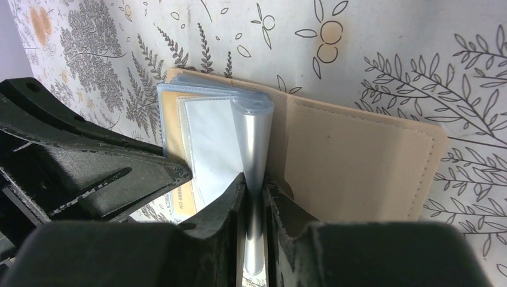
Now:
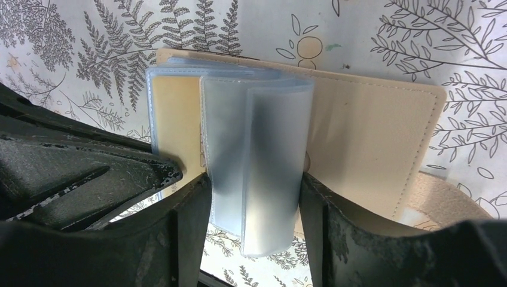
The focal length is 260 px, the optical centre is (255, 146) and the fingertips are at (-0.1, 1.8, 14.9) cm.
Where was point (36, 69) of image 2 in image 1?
[103, 109]
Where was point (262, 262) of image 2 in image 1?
out of view
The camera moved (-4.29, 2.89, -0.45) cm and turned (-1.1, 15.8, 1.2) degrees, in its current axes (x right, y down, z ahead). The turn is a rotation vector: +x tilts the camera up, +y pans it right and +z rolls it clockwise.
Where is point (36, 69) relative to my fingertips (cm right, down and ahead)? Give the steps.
In image 1: (103, 109)
Lens distortion: small
With the camera's turn undone = (103, 109) rotated by (1.1, -15.8, -1.2) degrees = (-17, 99)
Shift in x = -17 - 36 = -53 px
Pixels from centre = -17 - 255 = -272 px
Depth = (focal length * move right - pixels from centre * move ahead) / shift = (260 * (-4.29) - (-272) * (-0.45)) / (-53) = (-1115.4 - 122.4) / (-53) = -1237.8 / (-53) = 23.4 cm
Right of the camera: about -20.1 cm
Down from the camera: about -7.1 cm
Offset = (right, down, depth) - fingertips = (-20.1, -7.1, 23.4) - (-0.1, 1.8, 14.9) = (-20.0, -8.9, 8.5) cm
If I closed now, would that point be between the fingertips? no
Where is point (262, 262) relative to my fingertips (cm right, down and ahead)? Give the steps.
In image 1: out of view, so can't triangulate
Depth: about 19.6 cm
Right of the camera = (x - centre x) * depth / focal length = (262 - 255) * 19.6 / 260 = 0.5 cm
Down from the camera = (y - centre y) * depth / focal length = (262 - 146) * 19.6 / 260 = 8.7 cm
Offset = (right, down, depth) - fingertips = (0.5, 8.7, 19.6) - (-0.1, 1.8, 14.9) = (0.6, 6.9, 4.7) cm
If I closed now, would that point be between the fingertips? no
